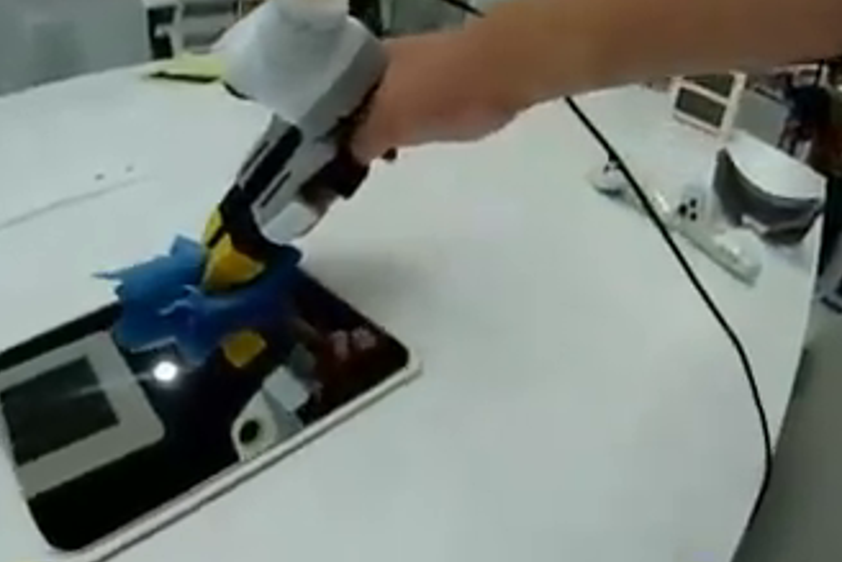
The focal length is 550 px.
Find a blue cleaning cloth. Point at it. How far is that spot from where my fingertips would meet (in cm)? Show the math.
Where the fingertips would meet: pixel (343, 550), depth ~ 12.4 cm
Blue cleaning cloth: pixel (165, 306), depth ~ 32.7 cm
Ahead = object depth - fingertip depth = 32.7 - 12.4 = 20.3 cm
Right of the fingertips ~ -11.6 cm
Down from the fingertips ~ -7.2 cm
Straight-line distance = sqrt(ahead**2 + right**2 + down**2) = sqrt(20.3**2 + (-11.6)**2 + (-7.2)**2) = 24.5 cm
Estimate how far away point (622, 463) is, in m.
0.281
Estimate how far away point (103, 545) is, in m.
0.212
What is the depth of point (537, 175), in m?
0.608
